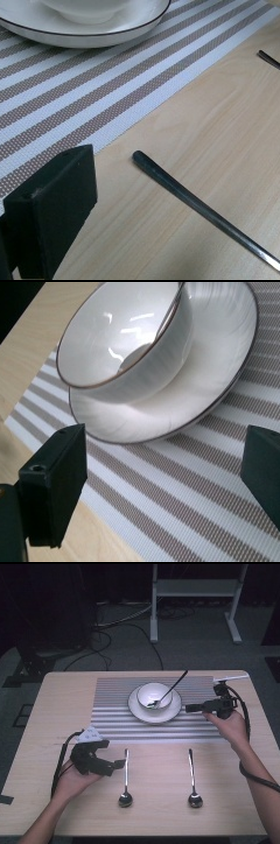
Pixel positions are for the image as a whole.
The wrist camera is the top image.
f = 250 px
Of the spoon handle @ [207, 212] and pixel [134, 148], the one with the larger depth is pixel [134, 148].
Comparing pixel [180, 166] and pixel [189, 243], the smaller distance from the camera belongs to pixel [189, 243].
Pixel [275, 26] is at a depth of 0.307 m.
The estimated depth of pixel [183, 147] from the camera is 0.189 m.
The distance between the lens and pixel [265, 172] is 0.178 m.
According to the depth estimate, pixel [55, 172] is 0.077 m from the camera.
